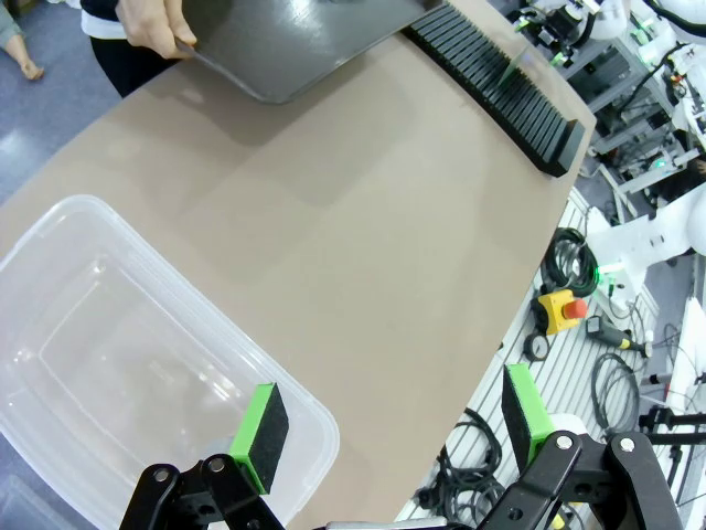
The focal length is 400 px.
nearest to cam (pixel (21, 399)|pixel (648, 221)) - pixel (21, 399)
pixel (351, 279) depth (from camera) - 480 mm
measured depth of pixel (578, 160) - 742 mm
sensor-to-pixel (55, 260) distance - 327 mm
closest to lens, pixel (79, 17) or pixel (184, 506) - pixel (184, 506)
